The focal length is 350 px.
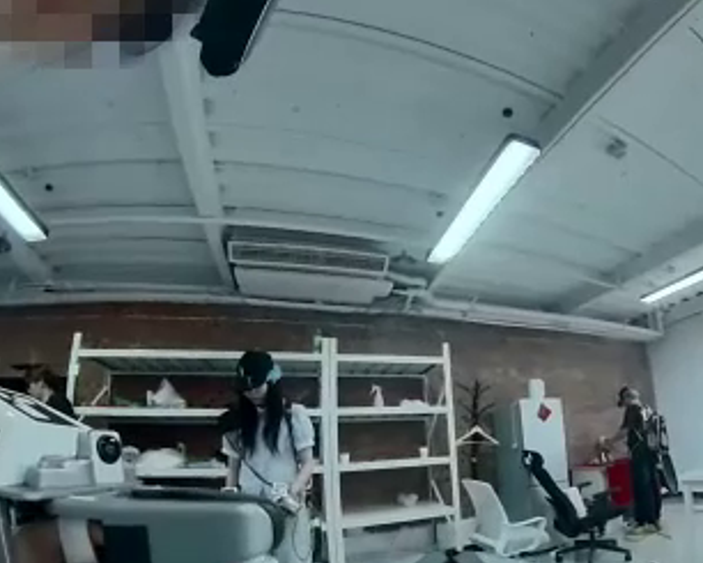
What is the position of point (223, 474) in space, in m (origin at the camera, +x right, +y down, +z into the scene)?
(-0.987, 1.299, 2.286)

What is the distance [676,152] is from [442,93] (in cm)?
162.5

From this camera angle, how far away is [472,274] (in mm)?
3601

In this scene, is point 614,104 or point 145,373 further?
point 145,373

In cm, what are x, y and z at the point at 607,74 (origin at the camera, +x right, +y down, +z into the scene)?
(108.0, -106.5, 132.1)

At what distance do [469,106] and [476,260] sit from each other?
1761 mm

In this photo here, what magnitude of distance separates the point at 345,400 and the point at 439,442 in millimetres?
1000

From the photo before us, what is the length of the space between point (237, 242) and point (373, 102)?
1493 mm

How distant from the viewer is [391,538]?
262.9cm

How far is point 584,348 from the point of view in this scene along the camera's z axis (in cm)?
389.0

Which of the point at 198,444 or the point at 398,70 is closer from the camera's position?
the point at 398,70

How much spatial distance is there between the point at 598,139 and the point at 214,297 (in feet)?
11.04

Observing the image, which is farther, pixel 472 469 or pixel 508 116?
pixel 472 469

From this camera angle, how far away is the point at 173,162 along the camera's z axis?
7.750 ft

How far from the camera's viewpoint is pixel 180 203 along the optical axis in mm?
2740

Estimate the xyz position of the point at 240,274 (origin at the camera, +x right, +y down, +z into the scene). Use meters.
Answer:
(-0.936, -0.076, 3.089)

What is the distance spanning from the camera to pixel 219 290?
3.47 m

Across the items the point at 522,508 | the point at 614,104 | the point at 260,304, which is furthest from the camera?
the point at 260,304

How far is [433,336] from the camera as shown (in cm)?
365.2

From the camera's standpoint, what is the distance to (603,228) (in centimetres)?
262.4

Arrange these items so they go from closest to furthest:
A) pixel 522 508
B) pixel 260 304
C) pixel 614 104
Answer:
pixel 614 104, pixel 522 508, pixel 260 304

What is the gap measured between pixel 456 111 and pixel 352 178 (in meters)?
0.84

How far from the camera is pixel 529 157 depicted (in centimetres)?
165.1
